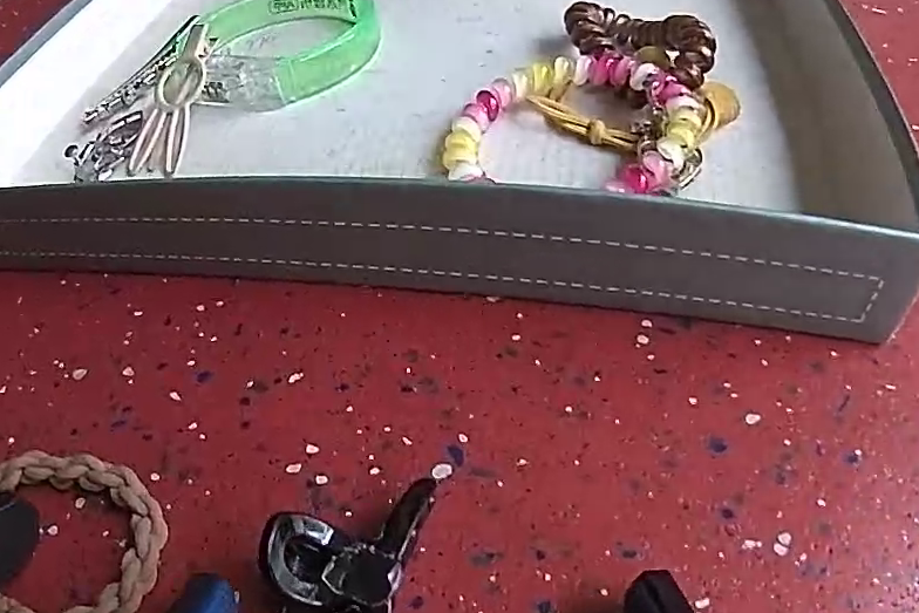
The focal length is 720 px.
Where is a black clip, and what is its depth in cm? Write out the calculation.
Pixel: (325, 573)
Edges: (260, 568), (394, 594)
Size in the image = sqrt((394 - 260)**2 + (594 - 568)**2) = 136 px
Actual size ~ 2.2 cm
Depth = focal length * actual size / size in the image = 720 * 2.2 / 136 = 11.6 cm
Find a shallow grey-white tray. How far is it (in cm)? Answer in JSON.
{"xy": [807, 224], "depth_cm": 12.6}
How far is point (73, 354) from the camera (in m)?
0.175
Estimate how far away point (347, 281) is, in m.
0.174
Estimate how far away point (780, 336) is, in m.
0.155
